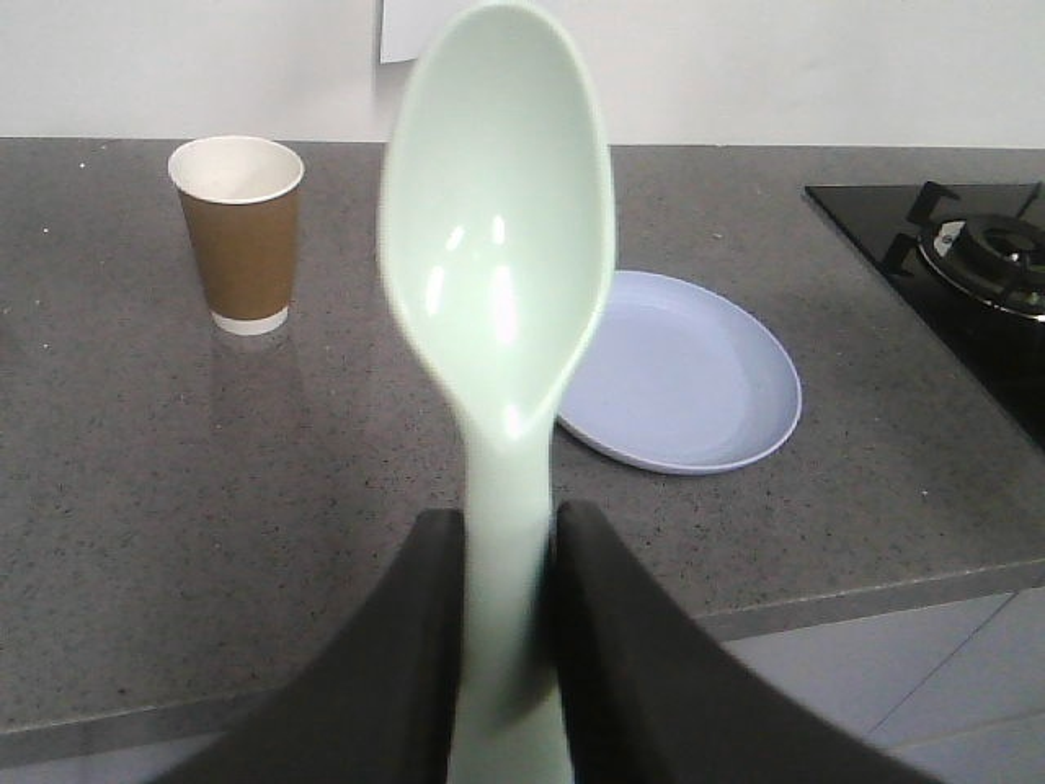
<question>Tell me the width of the cup in the real world.</question>
<answer>7.1 cm</answer>
<question>Give me the depth of the cup.</question>
<answer>60.2 cm</answer>
<question>Sanity check: how long is the cup really?</question>
<answer>14.8 cm</answer>
<question>How far apart, point to point, are the spoon @ (x=495, y=221) and the cup @ (x=237, y=183)?</question>
<answer>51.3 cm</answer>
